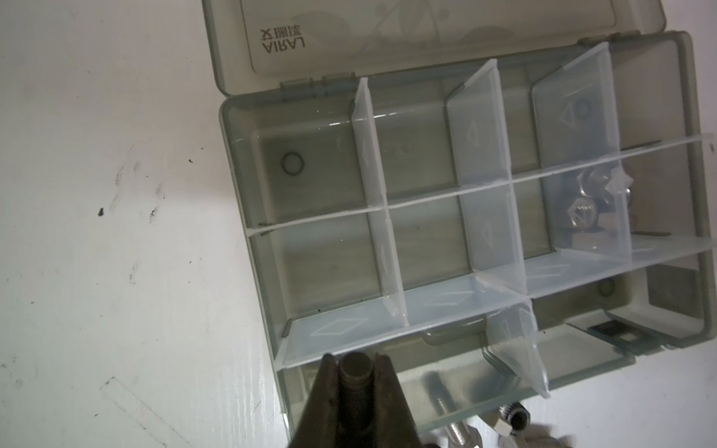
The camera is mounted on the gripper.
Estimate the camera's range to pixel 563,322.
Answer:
about 20.8 centimeters
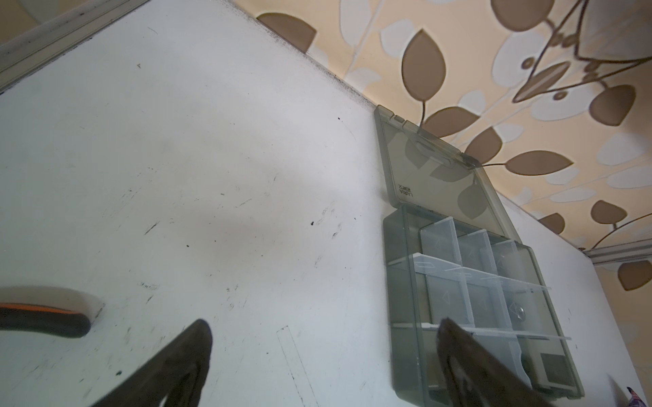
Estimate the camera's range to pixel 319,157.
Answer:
about 31.5 centimeters
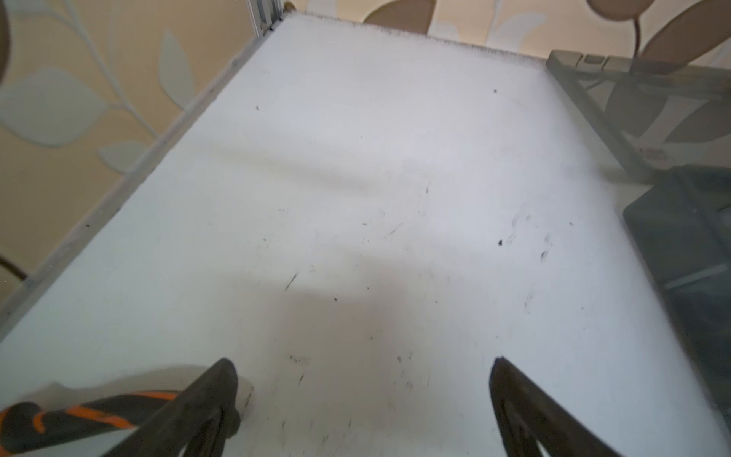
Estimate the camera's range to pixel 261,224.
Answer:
about 19.0 centimeters
